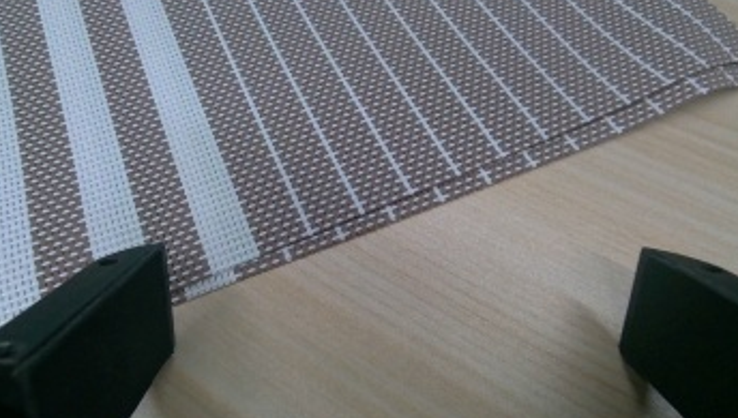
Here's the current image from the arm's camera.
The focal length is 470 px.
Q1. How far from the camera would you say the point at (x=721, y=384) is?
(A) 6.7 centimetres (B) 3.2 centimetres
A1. A

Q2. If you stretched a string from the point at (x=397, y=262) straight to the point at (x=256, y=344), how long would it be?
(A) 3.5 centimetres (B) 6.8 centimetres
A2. A

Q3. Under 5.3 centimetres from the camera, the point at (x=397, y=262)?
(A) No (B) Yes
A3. A

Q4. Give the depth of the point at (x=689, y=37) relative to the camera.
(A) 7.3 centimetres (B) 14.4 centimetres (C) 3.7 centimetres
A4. B

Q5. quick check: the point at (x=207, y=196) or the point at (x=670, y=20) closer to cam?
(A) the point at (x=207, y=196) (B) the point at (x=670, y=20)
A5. A

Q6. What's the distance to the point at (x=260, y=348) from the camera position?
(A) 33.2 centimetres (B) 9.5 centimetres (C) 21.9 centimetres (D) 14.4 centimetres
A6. B

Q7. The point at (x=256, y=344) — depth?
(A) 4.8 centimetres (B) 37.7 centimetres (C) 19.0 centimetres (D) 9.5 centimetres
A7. D

